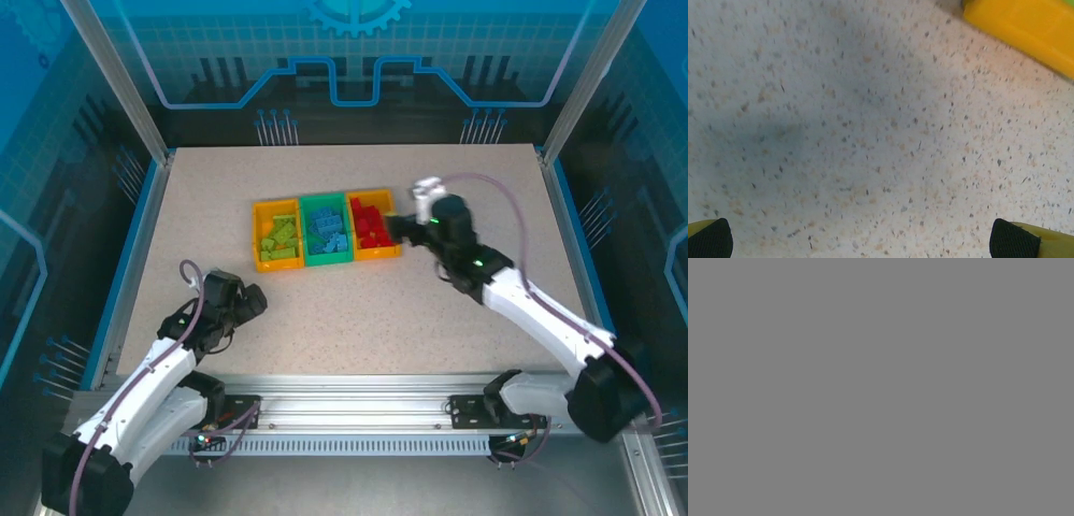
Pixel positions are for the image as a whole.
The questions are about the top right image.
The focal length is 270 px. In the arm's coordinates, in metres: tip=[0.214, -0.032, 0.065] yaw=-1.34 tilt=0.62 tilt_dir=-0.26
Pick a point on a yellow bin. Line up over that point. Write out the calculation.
Yellow bin: pixel (1025, 17)
Going straight down, the gripper lands at: (829, 205)
Offset right in the image ~ 0.092 m
Offset up in the image ~ 0.098 m
Image right, in the arm's axes = (cos(yaw), sin(yaw)) = (cos(-1.34), sin(-1.34)) = (0.229, -0.973)
Image up, in the arm's axes = (-sin(yaw), cos(yaw)) = (0.973, 0.229)
Move = offset right * image right + offset up * image up = 0.092 * (0.229, -0.973) + 0.098 * (0.973, 0.229) = (0.116, -0.067) m
Goal = tip + move = (0.214, -0.032) + (0.116, -0.067) = (0.330, -0.099) m
Length of the move = sqrt(0.116**2 + (-0.067)**2) = 0.134 m
Lined up to begin with (within 0.02 m)? 0.134 >= 0.02, so no
